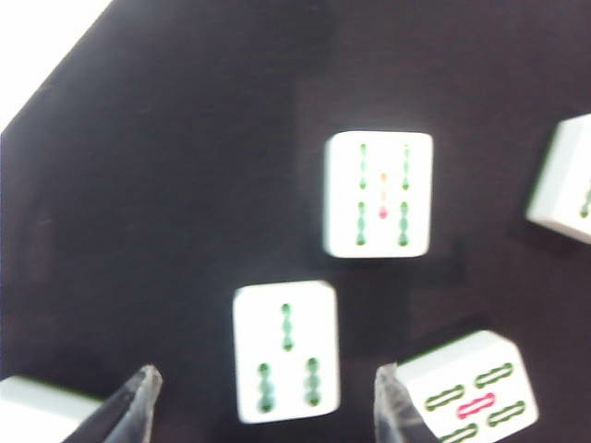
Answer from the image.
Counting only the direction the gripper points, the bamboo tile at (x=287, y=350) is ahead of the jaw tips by 4.0 centimetres.
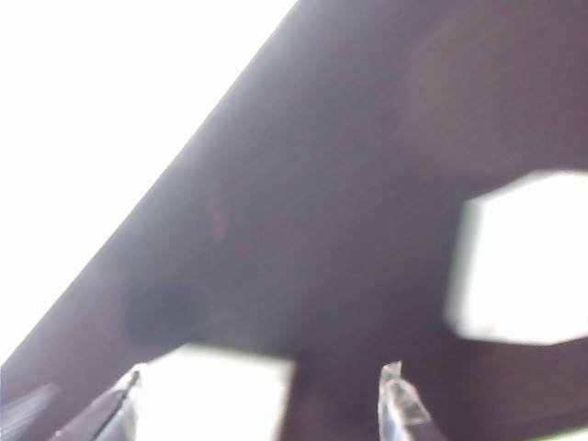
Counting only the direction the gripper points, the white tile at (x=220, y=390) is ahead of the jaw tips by 4.5 centimetres.
